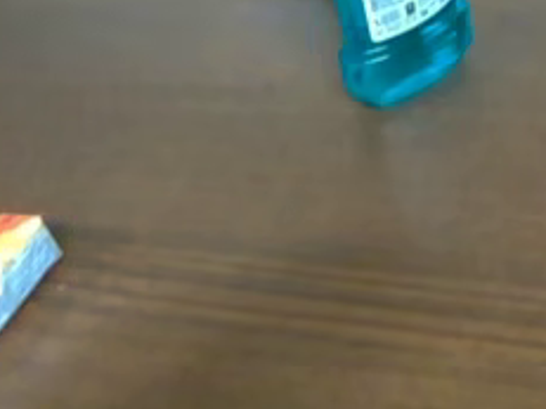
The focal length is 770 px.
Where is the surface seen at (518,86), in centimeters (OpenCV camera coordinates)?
(12.8, -6.2, 38.4)

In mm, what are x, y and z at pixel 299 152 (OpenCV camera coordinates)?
(15, -26, 393)

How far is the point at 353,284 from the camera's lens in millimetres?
317

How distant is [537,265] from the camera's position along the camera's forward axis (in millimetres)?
295

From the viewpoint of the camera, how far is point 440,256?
314 mm

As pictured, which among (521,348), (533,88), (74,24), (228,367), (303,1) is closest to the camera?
(521,348)

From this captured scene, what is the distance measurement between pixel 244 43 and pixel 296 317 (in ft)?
0.76

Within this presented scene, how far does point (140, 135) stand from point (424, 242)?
0.19m

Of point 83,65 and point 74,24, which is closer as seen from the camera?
point 83,65

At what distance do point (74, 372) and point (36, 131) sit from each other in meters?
0.19

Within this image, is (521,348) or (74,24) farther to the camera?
(74,24)

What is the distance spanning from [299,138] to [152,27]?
0.18 meters

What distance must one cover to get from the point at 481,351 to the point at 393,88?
0.541 feet

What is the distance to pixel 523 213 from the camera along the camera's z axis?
0.32 meters

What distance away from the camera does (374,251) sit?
0.33 meters

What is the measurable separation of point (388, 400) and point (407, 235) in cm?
8.2

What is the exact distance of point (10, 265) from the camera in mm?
350

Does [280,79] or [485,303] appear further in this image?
[280,79]

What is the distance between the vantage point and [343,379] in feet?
0.93

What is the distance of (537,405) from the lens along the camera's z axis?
25.1 centimetres

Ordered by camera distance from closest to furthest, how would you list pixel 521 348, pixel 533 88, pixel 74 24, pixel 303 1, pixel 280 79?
pixel 521 348 → pixel 533 88 → pixel 280 79 → pixel 303 1 → pixel 74 24

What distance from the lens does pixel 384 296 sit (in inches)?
12.08

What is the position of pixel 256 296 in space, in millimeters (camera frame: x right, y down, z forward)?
(-5, 38, 327)
